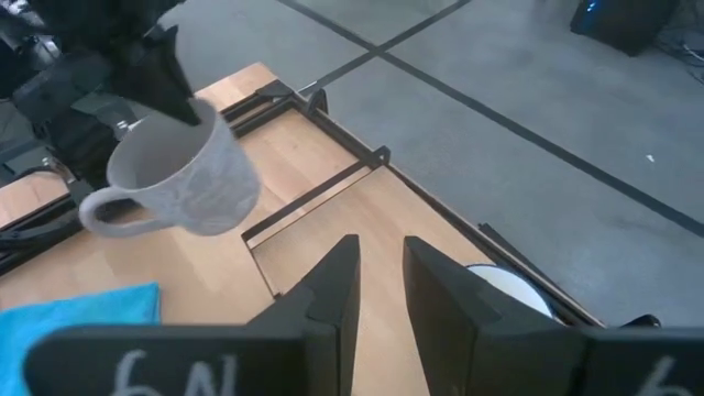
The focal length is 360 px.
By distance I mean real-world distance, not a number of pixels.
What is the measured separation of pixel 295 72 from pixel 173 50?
2.129 meters

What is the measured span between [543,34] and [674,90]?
2.725 feet

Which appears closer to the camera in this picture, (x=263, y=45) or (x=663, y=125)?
(x=663, y=125)

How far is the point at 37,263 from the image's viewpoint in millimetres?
559

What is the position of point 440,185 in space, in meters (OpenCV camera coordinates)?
(0.418, -0.058, 1.681)

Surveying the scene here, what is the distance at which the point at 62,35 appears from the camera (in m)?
0.244

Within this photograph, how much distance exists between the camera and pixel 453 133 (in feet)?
6.208

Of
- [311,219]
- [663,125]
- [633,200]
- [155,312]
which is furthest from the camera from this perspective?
[663,125]

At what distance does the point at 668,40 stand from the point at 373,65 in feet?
5.997

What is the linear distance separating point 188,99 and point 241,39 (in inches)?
100.72

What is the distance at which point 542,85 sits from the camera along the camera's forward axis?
6.892 ft

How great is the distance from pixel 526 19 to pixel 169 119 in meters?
2.894

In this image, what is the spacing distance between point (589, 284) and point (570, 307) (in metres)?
1.083

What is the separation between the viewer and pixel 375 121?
6.467 feet

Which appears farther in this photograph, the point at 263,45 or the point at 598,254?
the point at 263,45

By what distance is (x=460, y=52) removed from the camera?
234.4 cm

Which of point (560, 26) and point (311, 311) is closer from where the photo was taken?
point (311, 311)

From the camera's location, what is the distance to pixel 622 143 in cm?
179.8

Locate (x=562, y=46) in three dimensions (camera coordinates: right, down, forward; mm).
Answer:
(1386, -989, 2329)

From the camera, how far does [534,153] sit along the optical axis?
70.12 inches

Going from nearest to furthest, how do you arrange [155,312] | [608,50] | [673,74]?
[155,312], [673,74], [608,50]

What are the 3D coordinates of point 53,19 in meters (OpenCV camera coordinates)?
(-0.205, -0.123, 0.246)

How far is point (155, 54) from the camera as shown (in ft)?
0.945
